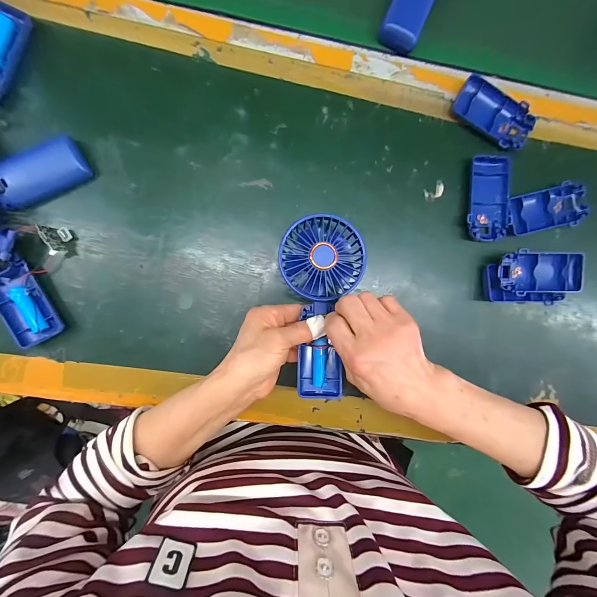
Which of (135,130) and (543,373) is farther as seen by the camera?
(543,373)

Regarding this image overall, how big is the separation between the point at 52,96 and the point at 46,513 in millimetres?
397

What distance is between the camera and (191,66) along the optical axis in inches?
12.60

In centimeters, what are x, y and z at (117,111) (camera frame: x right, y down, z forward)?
(-19.4, -20.0, 31.8)

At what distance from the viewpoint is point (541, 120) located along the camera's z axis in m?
0.356

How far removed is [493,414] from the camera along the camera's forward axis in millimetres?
246

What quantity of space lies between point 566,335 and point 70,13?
0.665 metres

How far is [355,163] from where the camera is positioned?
34.0cm

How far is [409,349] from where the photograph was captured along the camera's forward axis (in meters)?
0.248

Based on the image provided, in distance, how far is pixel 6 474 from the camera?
18.19 inches

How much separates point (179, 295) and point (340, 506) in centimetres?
24.8

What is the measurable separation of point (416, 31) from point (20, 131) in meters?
0.439

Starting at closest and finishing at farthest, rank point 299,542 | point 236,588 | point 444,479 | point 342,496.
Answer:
point 236,588, point 299,542, point 342,496, point 444,479

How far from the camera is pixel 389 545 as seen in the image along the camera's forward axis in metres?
0.220

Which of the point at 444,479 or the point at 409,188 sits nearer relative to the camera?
the point at 409,188

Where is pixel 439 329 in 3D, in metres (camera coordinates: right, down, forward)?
(0.170, 0.038, 0.357)

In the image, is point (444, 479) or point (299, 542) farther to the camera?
point (444, 479)

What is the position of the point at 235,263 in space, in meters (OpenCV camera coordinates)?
(-0.071, -0.039, 0.331)

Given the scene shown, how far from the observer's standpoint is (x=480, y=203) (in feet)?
1.142

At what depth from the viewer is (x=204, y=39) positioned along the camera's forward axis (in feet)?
1.042

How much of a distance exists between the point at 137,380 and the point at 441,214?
39.2cm

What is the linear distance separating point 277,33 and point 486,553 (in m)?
0.514

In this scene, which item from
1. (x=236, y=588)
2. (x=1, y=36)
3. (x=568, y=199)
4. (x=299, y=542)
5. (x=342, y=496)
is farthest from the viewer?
(x=568, y=199)
